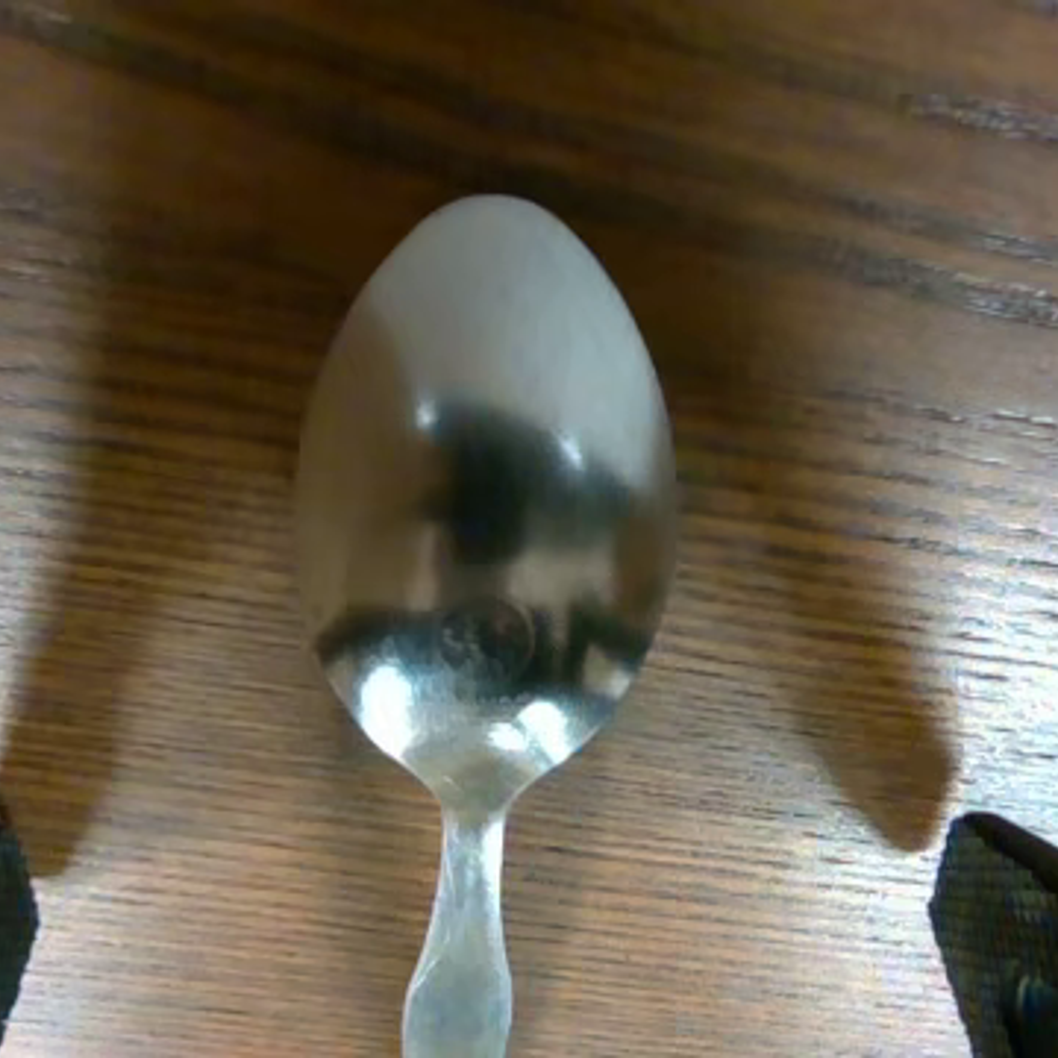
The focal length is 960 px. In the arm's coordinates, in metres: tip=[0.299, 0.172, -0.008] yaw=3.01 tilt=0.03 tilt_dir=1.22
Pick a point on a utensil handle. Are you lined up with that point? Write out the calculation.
Utensil handle: at (459, 1009)
Going straight down, the gripper lands at: (481, 868)
Error right in the image ≈ -0.002 m
Error up in the image ≈ -0.007 m
Image right, in the arm's axes = (cos(yaw), sin(yaw)) = (cos(3.01), sin(3.01)) = (-0.991, 0.131)
Image up, in the arm's axes = (-sin(yaw), cos(yaw)) = (-0.131, -0.991)
Move = error right × image right + error up × image up = -0.002 × (-0.991, 0.131) + (-0.007) × (-0.131, -0.991) = (0.003, 0.007) m
Target = tip + move = (0.299, 0.172) + (0.003, 0.007) = (0.302, 0.179) m
Distance to move = √(0.003² + 0.007²) = 0.008 m
Lined up (within 0.02 m)? 0.008 < 0.02, so yes
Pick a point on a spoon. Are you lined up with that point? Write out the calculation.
Spoon: at (483, 451)
Going straight down, the gripper lands at: (481, 868)
Error right in the image ≈ 0.000 m
Error up in the image ≈ 0.048 m
Image right, in the arm's axes = (cos(yaw), sin(yaw)) = (cos(3.01), sin(3.01)) = (-0.991, 0.131)
Image up, in the arm's axes = (-sin(yaw), cos(yaw)) = (-0.131, -0.991)
Move = error right × image right + error up × image up = 0.000 × (-0.991, 0.131) + 0.048 × (-0.131, -0.991) = (-0.006, -0.048) m
Target = tip + move = (0.299, 0.172) + (-0.006, -0.048) = (0.293, 0.124) m
Distance to move = √((-0.006)² + (-0.048)²) = 0.048 m
Lined up (within 0.02 m)? 0.048 ≥ 0.02, so no
